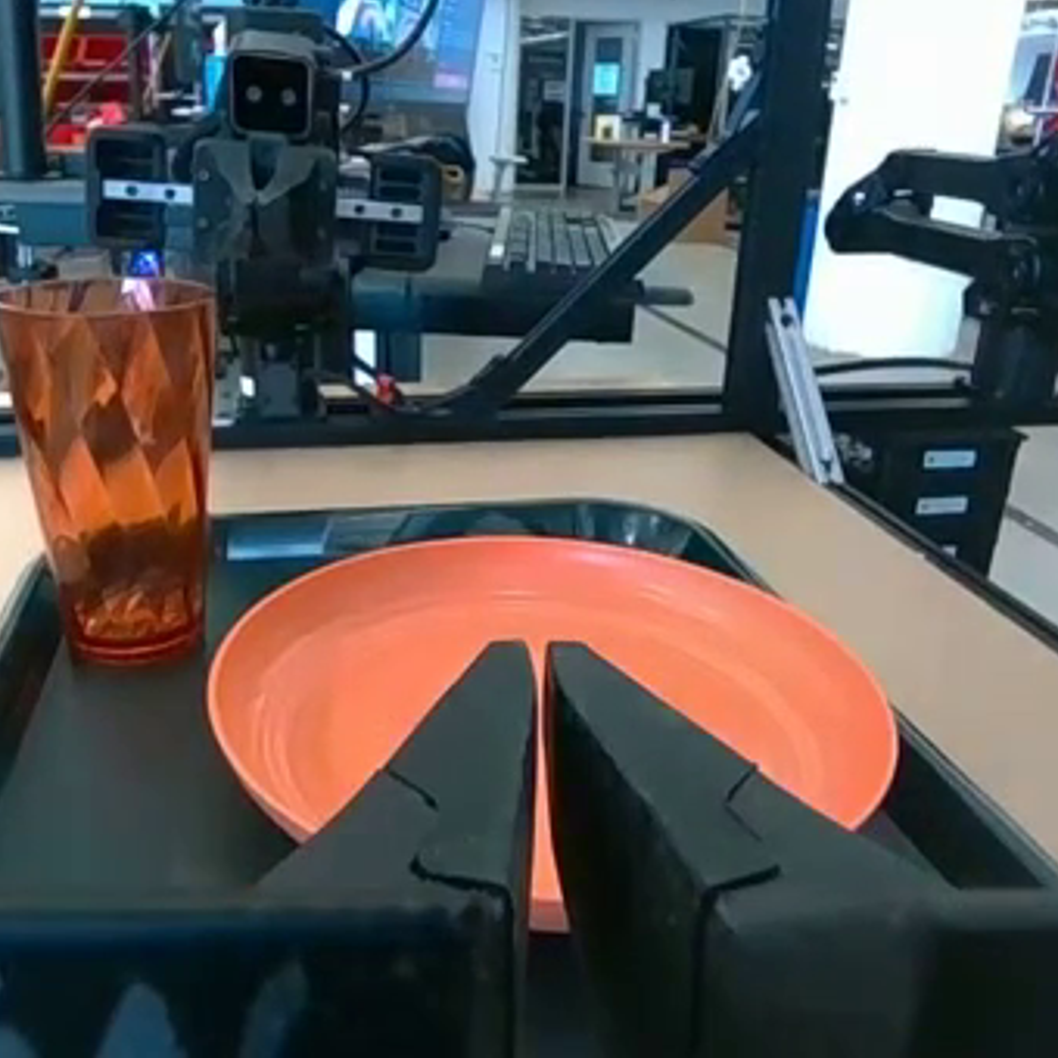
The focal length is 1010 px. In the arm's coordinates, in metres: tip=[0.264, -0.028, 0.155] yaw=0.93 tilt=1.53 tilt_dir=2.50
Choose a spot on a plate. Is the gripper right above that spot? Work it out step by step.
Plate: pixel (689, 664)
Spot straight below the gripper: below the image
Gap right in the image ≈ 0.094 m
Gap up in the image ≈ 0.274 m
Image right, in the arm's axes = (cos(yaw), sin(yaw)) = (cos(0.93), sin(0.93)) = (0.598, 0.802)
Image up, in the arm's axes = (-sin(yaw), cos(yaw)) = (-0.802, 0.598)
Move = gap right · image right + gap up · image up = 0.094 · (0.598, 0.802) + 0.274 · (-0.802, 0.598) = (-0.164, 0.239) m
New position = tip + move = (0.264, -0.028) + (-0.164, 0.239) = (0.100, 0.211) m
Distance to move = √((-0.164)² + 0.239²) = 0.290 m
Lined up (within 0.02 m)? 0.290 ≥ 0.02, so no
